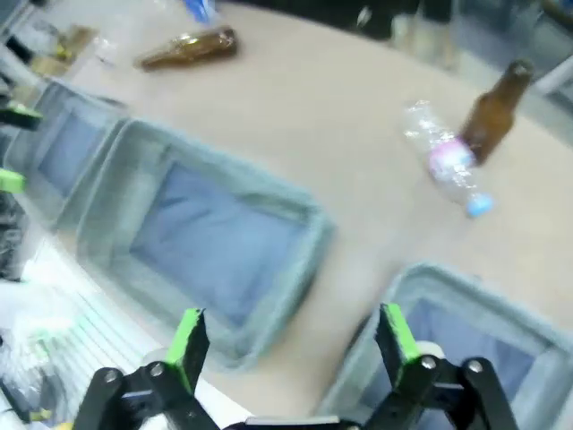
Tell me if the spot at pixel <411, 70> is beyond 30 in from the camera. (Y/N)
Answer: N
Would you say the spot at pixel <534, 381> or the spot at pixel <24, 305> is farther from the camera?
Answer: The spot at pixel <24, 305>.
Is it the spot at pixel <320, 50> or the spot at pixel <222, 289> that's closer to the camera?
Answer: The spot at pixel <222, 289>.
Which object, the spot at pixel <219, 45> or the spot at pixel <443, 341>, has more distance to the camera?
Answer: The farther one is the spot at pixel <219, 45>.
